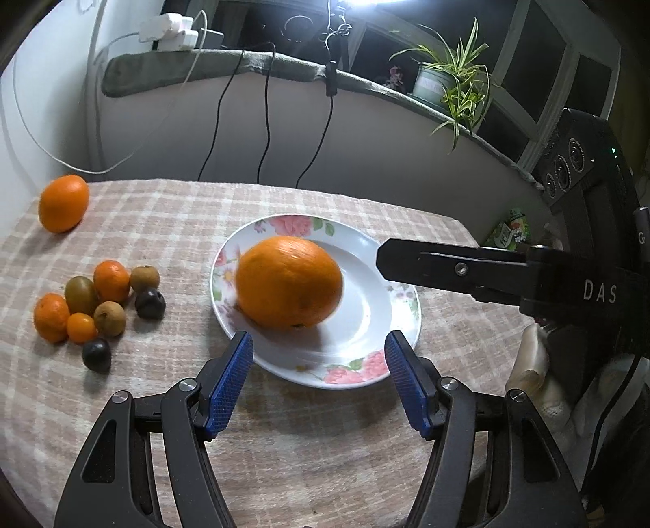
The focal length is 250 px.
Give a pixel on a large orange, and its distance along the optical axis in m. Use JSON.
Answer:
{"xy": [289, 282], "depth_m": 0.143}

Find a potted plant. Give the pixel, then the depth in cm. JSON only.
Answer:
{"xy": [447, 81], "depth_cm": 38.5}

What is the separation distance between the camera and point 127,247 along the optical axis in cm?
20.0

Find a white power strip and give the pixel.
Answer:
[170,32]

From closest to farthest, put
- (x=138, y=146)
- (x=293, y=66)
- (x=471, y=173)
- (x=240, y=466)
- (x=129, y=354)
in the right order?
1. (x=240, y=466)
2. (x=129, y=354)
3. (x=293, y=66)
4. (x=138, y=146)
5. (x=471, y=173)

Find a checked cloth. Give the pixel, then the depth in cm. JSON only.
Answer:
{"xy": [284, 446], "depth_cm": 13.0}

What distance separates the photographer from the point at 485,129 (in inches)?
45.64

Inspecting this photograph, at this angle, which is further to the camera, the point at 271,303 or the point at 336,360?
the point at 336,360

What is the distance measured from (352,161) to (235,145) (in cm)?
23.8

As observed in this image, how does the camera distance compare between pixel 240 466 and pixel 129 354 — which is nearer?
pixel 240 466

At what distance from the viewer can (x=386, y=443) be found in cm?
14.6

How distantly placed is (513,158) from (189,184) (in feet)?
6.89

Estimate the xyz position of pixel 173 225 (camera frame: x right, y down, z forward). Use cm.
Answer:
(-16.2, -4.9, 23.9)

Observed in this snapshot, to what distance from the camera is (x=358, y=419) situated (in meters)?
0.16

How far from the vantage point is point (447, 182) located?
0.56 metres

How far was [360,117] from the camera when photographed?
0.41 m

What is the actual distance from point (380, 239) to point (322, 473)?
284 millimetres

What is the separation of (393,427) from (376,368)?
0.05 meters

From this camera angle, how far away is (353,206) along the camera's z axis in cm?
37.4

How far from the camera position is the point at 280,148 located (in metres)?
0.43

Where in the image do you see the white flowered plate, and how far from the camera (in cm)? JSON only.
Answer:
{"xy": [365, 325], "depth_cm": 21.4}

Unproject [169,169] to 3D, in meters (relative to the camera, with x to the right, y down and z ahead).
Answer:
(-0.302, -0.201, 0.405)
